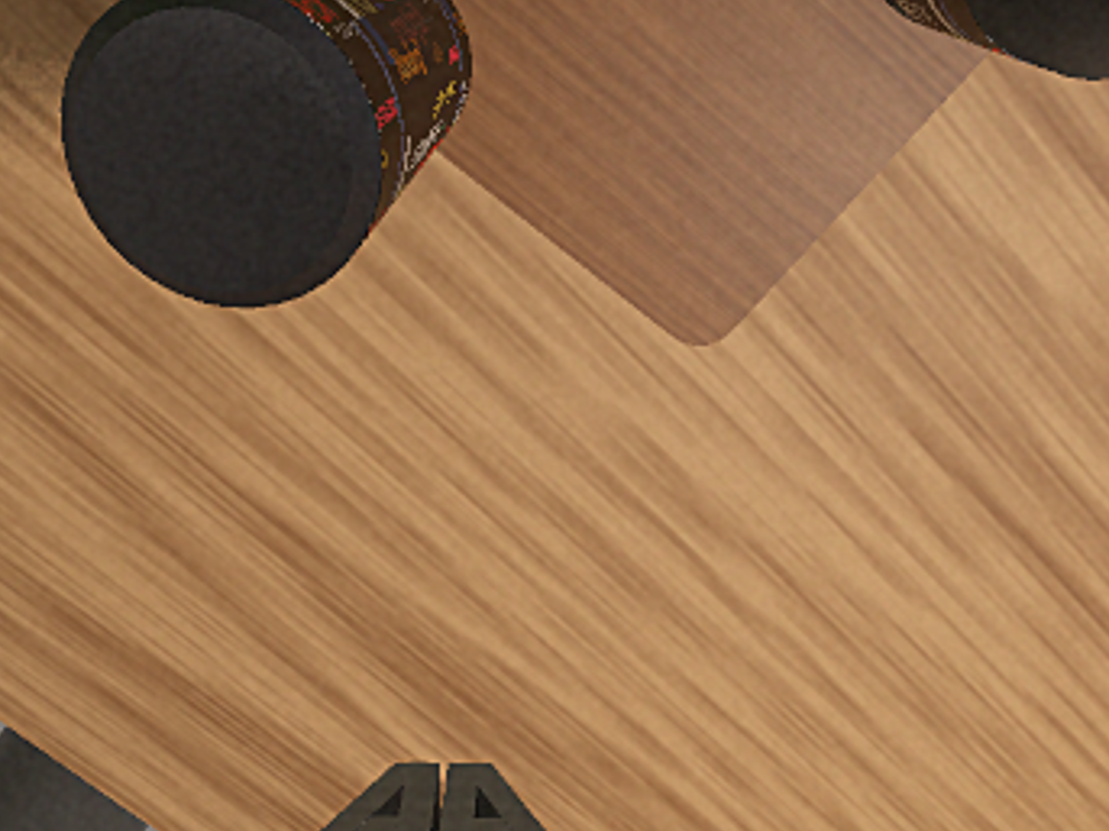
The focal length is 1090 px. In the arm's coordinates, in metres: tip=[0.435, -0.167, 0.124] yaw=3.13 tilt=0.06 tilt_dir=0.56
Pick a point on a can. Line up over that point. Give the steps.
Can: at (260, 118)
Going straight down, the gripper lands at: (550, 258)
Gap right in the picture ≈ -0.040 m
Gap up in the picture ≈ 0.060 m
Picture right, in the arm's axes = (cos(yaw), sin(yaw)) = (cos(3.13), sin(3.13)) = (-1.000, 0.012)
Picture up, in the arm's axes = (-sin(yaw), cos(yaw)) = (-0.012, -1.000)
Move = gap right · picture right + gap up · picture up = -0.040 · (-1.000, 0.012) + 0.060 · (-0.012, -1.000) = (0.039, -0.060) m
New position = tip + move = (0.435, -0.167) + (0.039, -0.060) = (0.474, -0.227) m
Length of the move = √(0.039² + (-0.060)²) = 0.072 m
Already lined up (within 0.02 m)? 0.072 ≥ 0.02, so no
